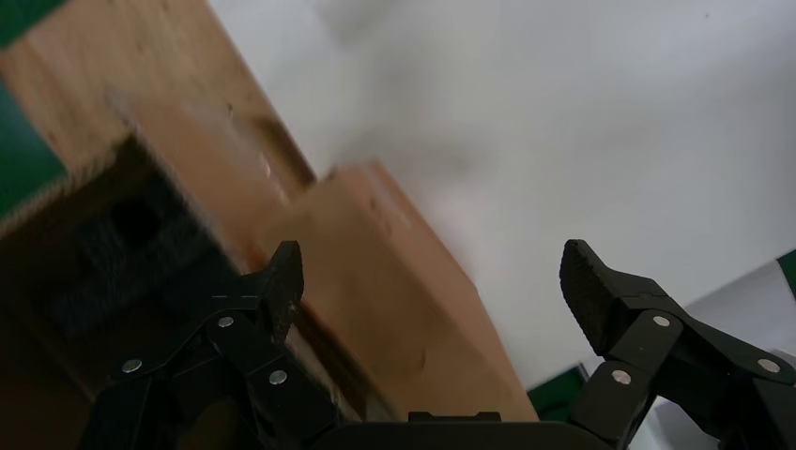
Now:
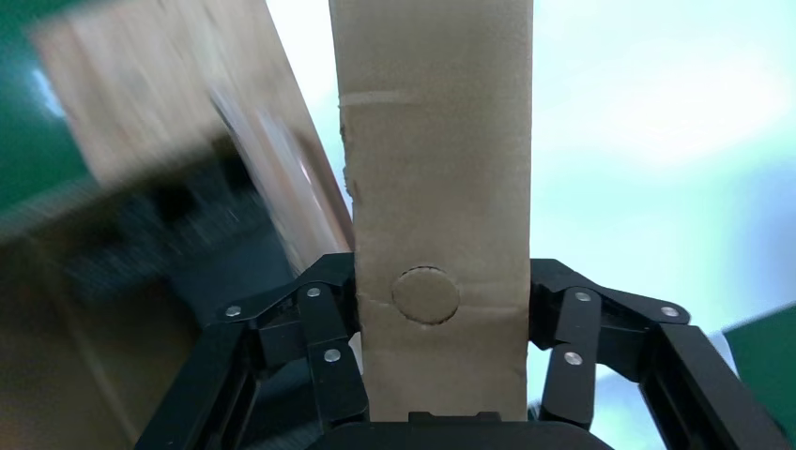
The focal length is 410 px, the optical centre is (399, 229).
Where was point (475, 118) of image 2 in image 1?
moved
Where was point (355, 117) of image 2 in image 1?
moved
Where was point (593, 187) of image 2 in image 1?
[582, 111]
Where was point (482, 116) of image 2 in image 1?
moved
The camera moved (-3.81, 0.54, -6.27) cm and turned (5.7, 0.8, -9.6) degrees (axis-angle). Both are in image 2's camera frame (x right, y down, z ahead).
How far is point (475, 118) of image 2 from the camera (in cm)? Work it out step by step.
Same point in image 1: it moved, so can't triangulate
Depth by eye ≈ 11.0 cm
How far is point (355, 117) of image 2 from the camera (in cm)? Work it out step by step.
Same point in image 1: it moved, so can't triangulate
Depth by eye ≈ 11.3 cm
